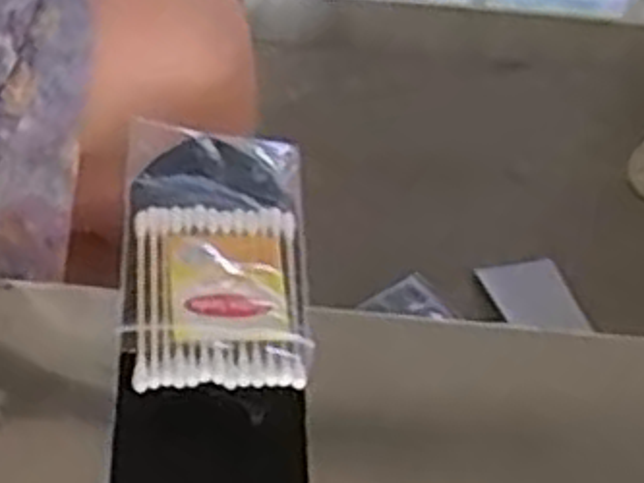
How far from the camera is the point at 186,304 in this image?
36.5cm

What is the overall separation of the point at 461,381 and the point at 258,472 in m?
1.37

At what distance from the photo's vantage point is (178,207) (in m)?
0.39

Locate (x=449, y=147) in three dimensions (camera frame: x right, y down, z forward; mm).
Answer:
(135, -102, 1268)

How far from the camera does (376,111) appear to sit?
1.28 meters

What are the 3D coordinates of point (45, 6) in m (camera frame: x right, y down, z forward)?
(-0.103, -0.088, 0.410)

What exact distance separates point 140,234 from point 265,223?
0.148 feet

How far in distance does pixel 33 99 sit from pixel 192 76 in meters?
0.07

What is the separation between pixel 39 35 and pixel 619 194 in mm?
919

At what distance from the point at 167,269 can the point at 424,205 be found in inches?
37.75

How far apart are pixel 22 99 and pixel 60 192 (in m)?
0.04

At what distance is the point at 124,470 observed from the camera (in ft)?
1.07

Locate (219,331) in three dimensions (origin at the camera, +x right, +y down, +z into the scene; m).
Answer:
(-0.033, 0.029, 0.360)

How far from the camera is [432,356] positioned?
1683 mm

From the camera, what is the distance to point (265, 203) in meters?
0.40

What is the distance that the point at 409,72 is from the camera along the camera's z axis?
1.24 m

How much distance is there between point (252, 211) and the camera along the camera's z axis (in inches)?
15.67

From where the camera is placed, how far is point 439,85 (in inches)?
48.71
